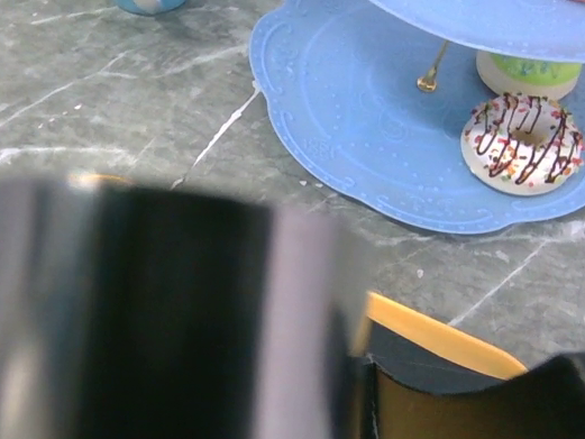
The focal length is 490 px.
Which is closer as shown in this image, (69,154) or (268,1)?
(69,154)

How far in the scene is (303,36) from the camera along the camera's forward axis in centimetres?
38.2

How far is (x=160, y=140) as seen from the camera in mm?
335

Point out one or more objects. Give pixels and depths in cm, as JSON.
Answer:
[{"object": "cupcake", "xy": [527, 74], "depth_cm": 34.9}]

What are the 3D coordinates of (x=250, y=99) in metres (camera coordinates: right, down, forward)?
(-0.032, -0.089, 0.361)

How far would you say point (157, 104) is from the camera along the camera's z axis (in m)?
0.350

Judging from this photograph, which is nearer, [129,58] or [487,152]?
[487,152]

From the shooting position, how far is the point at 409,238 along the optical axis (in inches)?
12.51

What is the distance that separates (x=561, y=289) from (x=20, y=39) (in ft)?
1.397

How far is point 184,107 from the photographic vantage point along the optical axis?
351mm

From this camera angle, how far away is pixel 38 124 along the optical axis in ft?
1.092

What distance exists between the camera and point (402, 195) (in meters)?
0.323

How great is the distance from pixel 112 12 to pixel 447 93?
0.896 ft

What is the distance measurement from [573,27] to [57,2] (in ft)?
1.218

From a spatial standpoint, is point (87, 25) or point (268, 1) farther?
point (268, 1)

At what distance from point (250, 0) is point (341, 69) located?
0.107 m

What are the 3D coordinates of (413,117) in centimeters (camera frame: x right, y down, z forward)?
(8.5, -7.2, 35.9)

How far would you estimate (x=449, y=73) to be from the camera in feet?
1.251
